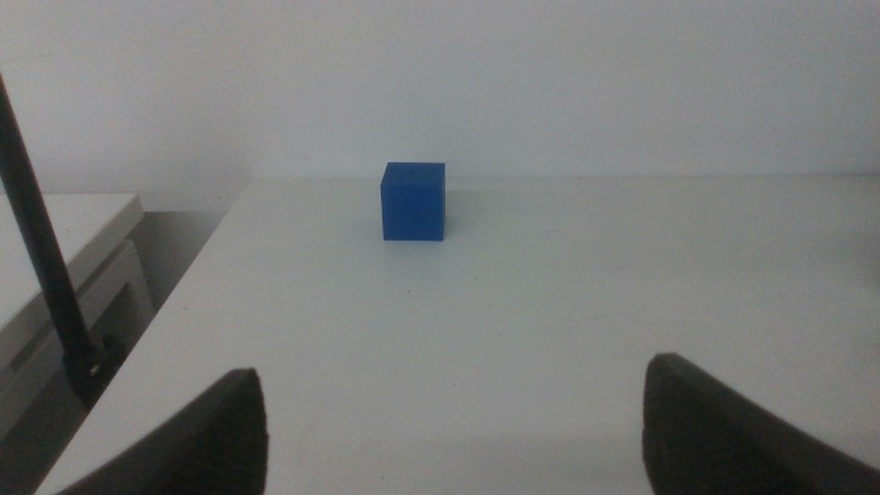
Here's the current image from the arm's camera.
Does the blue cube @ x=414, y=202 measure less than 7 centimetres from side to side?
yes
